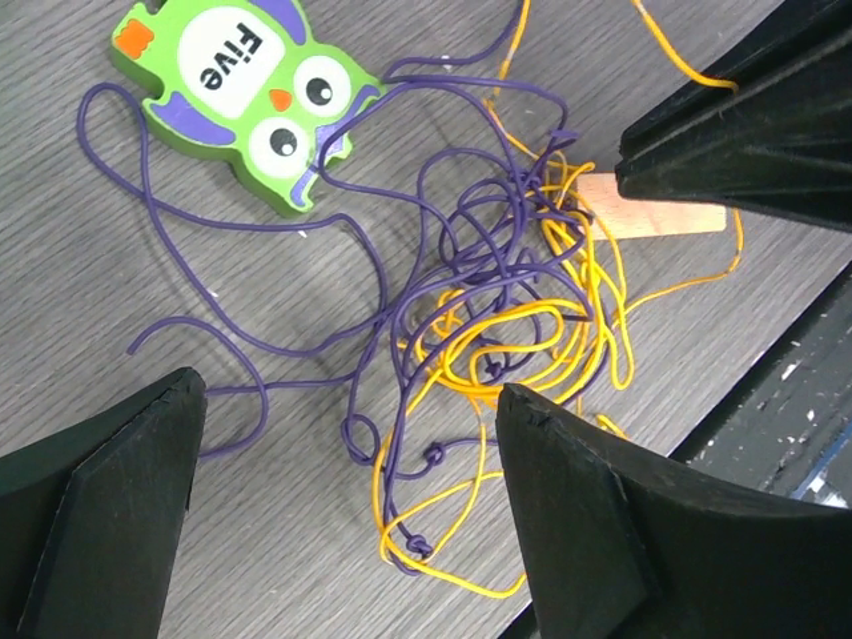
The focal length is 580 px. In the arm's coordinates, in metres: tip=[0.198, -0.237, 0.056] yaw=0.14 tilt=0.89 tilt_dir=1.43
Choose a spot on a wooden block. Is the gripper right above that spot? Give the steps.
Wooden block: at (637, 218)
Going straight down, the gripper lands at: (305, 372)
Offset right in the image ≈ 0.126 m
Offset up in the image ≈ 0.055 m
Image right, in the arm's axes = (cos(yaw), sin(yaw)) = (cos(0.14), sin(0.14)) = (0.990, 0.140)
Image up, in the arm's axes = (-sin(yaw), cos(yaw)) = (-0.140, 0.990)
Move = offset right × image right + offset up × image up = 0.126 × (0.990, 0.140) + 0.055 × (-0.140, 0.990) = (0.117, 0.072) m
Target = tip + move = (0.198, -0.237) + (0.117, 0.072) = (0.315, -0.165) m
Length of the move = √(0.117² + 0.072²) = 0.137 m
Lined up (within 0.02 m)? 0.137 ≥ 0.02, so no
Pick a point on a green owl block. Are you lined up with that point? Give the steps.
Green owl block: at (256, 89)
Going straight down, the gripper lands at: (305, 372)
Offset right in the image ≈ -0.020 m
Offset up in the image ≈ 0.084 m
Image right, in the arm's axes = (cos(yaw), sin(yaw)) = (cos(0.14), sin(0.14)) = (0.990, 0.140)
Image up, in the arm's axes = (-sin(yaw), cos(yaw)) = (-0.140, 0.990)
Move = offset right × image right + offset up × image up = -0.020 × (0.990, 0.140) + 0.084 × (-0.140, 0.990) = (-0.032, 0.080) m
Target = tip + move = (0.198, -0.237) + (-0.032, 0.080) = (0.166, -0.157) m
Length of the move = √((-0.032)² + 0.080²) = 0.086 m
Lined up (within 0.02 m)? 0.086 ≥ 0.02, so no
